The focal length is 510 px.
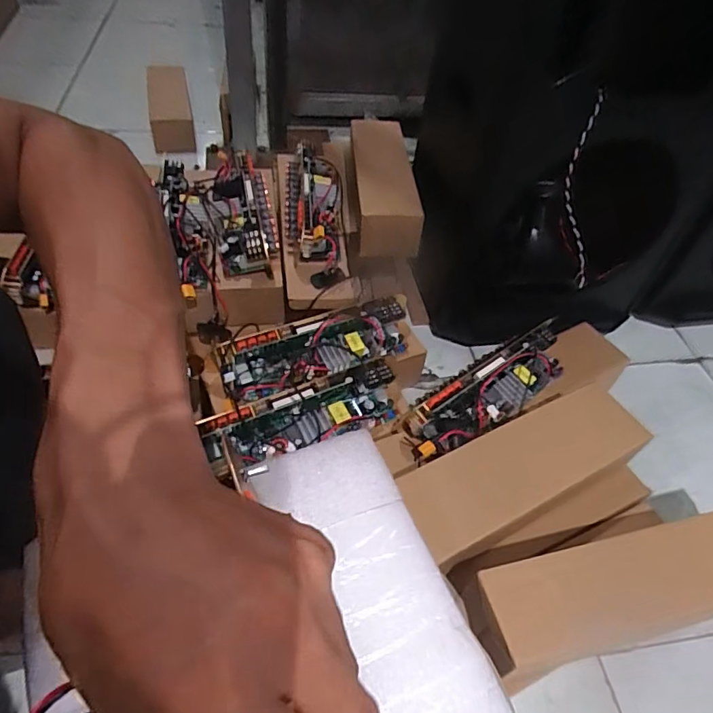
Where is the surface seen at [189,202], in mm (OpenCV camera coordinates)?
(-243, -225, 743)

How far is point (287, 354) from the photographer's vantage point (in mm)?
667

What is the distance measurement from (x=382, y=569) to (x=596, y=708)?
40.9cm

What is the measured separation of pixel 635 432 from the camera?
56.4 centimetres

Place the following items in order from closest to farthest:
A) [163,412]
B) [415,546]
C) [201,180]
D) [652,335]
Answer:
1. [163,412]
2. [415,546]
3. [201,180]
4. [652,335]

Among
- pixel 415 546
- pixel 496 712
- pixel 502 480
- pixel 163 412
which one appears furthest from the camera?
pixel 502 480

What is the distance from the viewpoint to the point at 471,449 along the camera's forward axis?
53.9 centimetres

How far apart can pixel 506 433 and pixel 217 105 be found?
1010 millimetres

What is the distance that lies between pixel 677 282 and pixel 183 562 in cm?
96.2

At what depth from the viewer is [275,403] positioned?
0.590m

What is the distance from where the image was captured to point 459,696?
0.255 metres

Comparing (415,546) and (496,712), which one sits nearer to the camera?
(496,712)

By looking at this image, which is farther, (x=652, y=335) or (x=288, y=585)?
(x=652, y=335)

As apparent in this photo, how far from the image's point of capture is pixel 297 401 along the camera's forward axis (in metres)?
0.603

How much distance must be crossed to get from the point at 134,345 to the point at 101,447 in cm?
5.1

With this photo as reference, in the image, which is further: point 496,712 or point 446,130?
point 446,130

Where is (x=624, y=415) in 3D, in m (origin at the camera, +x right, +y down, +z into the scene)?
(0.299, 0.066, 0.570)

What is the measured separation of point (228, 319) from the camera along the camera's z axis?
0.716 m

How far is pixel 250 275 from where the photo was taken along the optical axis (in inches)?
27.70

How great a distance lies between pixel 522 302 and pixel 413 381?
0.230m

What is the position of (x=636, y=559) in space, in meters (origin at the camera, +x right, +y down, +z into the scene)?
(0.257, 0.187, 0.468)

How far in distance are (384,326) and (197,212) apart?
1.023ft

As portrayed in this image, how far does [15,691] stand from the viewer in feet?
1.649
